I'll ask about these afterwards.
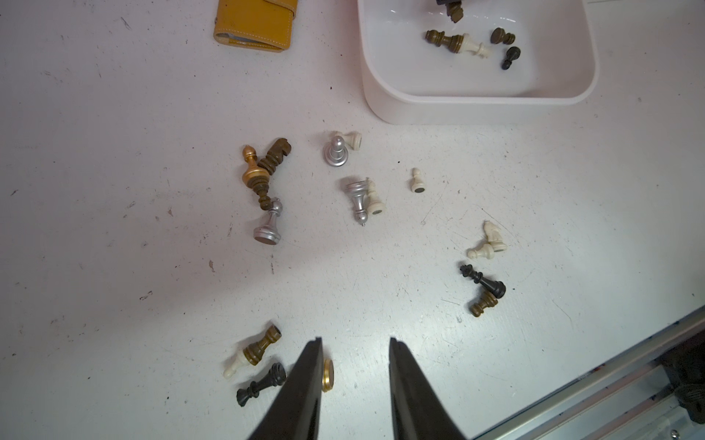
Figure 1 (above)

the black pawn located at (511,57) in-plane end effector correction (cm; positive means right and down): 19.3, -11.5
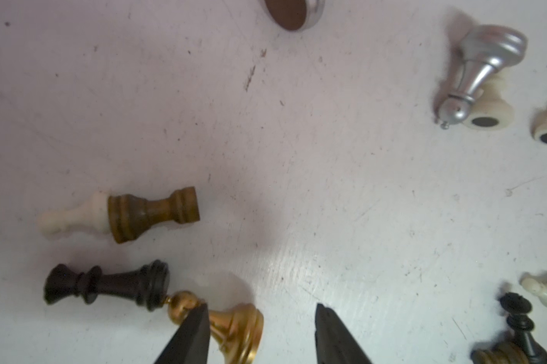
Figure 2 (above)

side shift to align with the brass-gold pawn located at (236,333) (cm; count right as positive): -1.0
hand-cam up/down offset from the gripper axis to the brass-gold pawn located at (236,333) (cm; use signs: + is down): 1.7
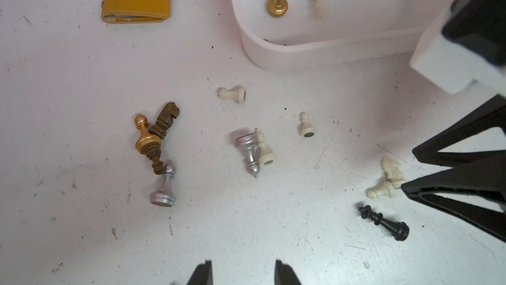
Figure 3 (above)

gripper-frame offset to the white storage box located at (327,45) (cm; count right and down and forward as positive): 7.7, -5.7, 17.0
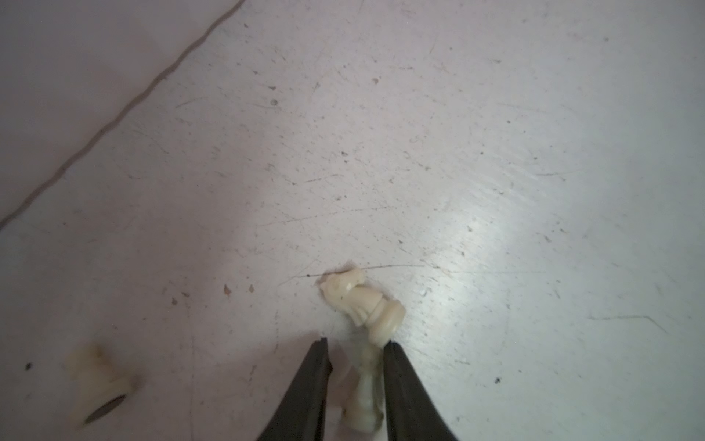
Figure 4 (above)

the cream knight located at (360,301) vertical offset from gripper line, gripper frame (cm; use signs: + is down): -1.8
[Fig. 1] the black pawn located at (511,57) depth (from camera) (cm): 30.1
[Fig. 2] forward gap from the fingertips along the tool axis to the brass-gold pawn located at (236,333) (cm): 0.7
